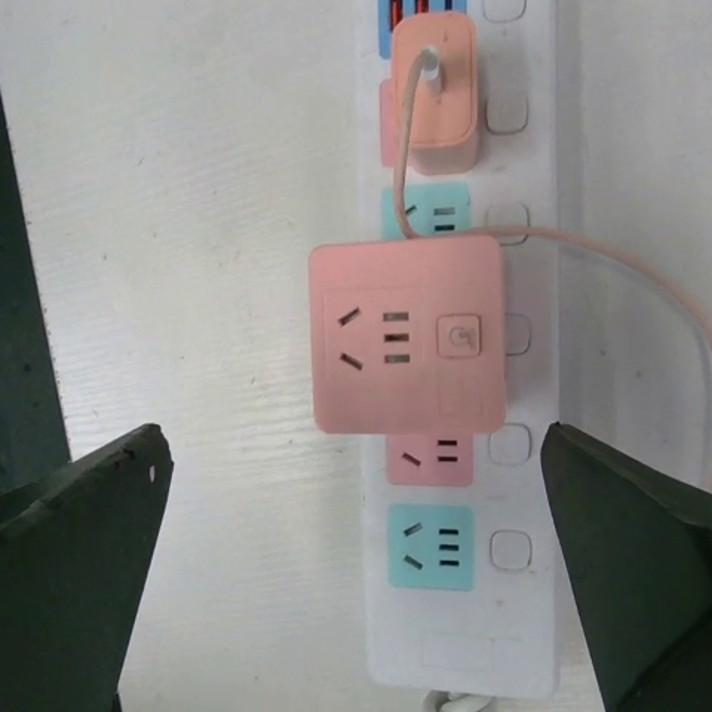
Q1. In this photo, which way must the pink charger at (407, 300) travel vertically to reach the white power strip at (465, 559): up or down? Answer in JSON.
A1. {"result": "down"}

Q2. If a person nudged the white power strip into line with the gripper, toward which side of the image would they nudge it? Answer in JSON.
A2. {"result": "left"}

Q3. If the goal is clearance from the pink charger, is the correct sideways move for the gripper right or left? Answer in JSON.
A3. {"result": "left"}

Q4. If the gripper moves 2 centimetres forward, will its fingertips overshoot the pink charger? Answer in JSON.
A4. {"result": false}

